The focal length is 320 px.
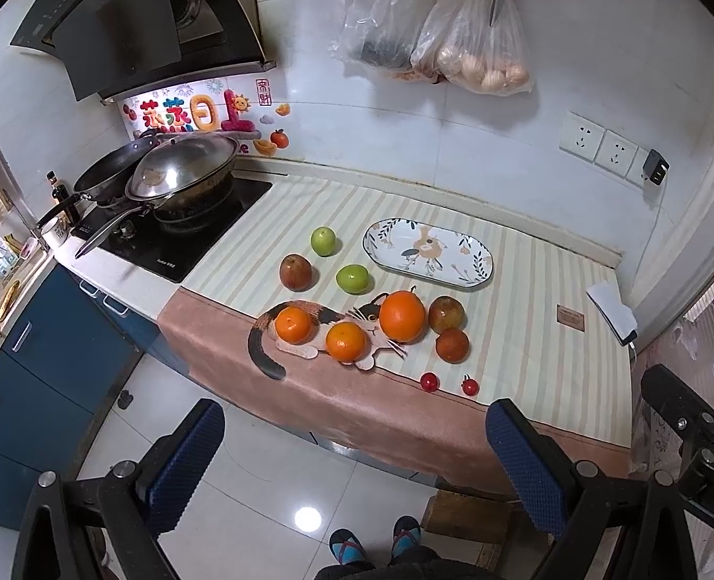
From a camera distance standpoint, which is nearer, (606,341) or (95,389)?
(606,341)

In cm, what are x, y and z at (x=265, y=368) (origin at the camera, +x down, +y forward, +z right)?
(13.3, 51.7, -15.6)

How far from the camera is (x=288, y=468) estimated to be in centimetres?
108.1

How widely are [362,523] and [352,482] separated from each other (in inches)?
6.70

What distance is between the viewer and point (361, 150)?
776 mm

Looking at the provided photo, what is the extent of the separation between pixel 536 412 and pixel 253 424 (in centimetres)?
109.7

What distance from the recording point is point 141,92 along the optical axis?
699 mm

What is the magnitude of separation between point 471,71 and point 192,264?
0.712 meters

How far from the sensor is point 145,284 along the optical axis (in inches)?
25.48

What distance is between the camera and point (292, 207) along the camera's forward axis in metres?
0.800

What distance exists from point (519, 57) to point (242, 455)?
149.1cm

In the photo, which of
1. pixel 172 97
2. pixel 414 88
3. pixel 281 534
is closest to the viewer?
pixel 414 88

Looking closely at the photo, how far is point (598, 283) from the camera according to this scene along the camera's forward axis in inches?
24.20

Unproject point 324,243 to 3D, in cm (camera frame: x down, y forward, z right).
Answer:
(-9.6, 64.7, -6.6)

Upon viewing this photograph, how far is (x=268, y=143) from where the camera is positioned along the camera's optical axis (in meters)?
0.856

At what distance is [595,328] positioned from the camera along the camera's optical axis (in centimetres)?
55.7

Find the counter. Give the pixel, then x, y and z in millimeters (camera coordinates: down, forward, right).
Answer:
[534,319], at (55, 576, 359)

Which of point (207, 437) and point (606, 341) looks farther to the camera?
point (606, 341)

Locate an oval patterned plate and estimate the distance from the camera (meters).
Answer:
(427, 252), 0.679 meters
